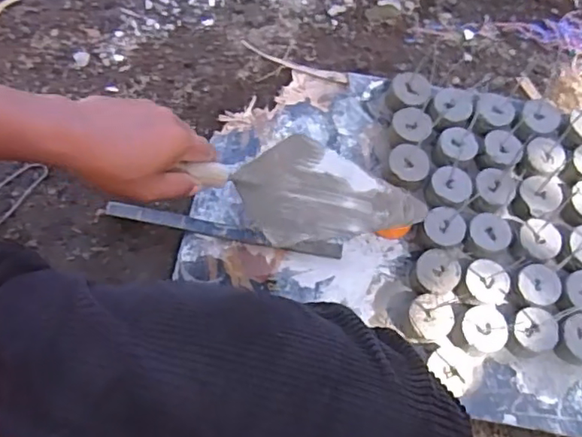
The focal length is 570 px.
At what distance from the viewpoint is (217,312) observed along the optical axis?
12.35 inches

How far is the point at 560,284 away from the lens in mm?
670

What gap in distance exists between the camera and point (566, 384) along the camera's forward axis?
65.0cm

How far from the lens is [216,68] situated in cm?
85.1

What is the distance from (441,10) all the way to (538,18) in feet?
0.513

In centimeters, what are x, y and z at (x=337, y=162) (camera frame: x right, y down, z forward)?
(5.3, -6.0, 64.7)

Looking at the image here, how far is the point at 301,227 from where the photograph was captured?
646 mm

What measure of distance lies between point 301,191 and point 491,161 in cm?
27.7

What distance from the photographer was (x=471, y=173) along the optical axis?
74.2 cm

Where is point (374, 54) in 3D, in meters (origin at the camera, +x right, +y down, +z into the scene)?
(0.128, -0.244, 0.890)

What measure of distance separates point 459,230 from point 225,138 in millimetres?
327

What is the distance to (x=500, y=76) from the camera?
0.870m

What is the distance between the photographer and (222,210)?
2.411 ft

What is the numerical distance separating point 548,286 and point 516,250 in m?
0.057

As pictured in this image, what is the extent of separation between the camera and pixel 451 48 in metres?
0.901

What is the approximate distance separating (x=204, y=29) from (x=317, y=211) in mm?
397

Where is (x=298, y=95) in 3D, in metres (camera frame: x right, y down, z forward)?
(0.011, -0.169, 0.820)
